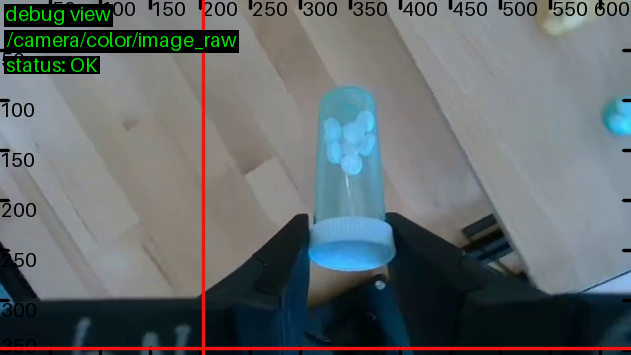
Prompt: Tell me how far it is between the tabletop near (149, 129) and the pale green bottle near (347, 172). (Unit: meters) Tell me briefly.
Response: Estimated: 0.34 meters.

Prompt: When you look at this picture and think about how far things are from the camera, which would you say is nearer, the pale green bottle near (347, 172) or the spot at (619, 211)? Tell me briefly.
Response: Looks like the pale green bottle near (347, 172).

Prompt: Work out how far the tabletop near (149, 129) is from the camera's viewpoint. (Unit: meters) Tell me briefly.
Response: The tabletop near (149, 129) sits about 0.36 meters away.

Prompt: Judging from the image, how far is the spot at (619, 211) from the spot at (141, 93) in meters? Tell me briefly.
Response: ~0.43 meters

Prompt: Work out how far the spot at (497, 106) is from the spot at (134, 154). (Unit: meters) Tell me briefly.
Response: About 0.37 meters apart.

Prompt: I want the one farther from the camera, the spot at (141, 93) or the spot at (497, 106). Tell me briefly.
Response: The spot at (141, 93), I'd say.

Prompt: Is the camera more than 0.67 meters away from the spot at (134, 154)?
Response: no

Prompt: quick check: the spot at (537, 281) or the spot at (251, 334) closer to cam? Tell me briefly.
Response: Closer: the spot at (251, 334)

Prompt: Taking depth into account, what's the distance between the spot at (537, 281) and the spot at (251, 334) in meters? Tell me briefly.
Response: Around 0.21 meters, point to point.

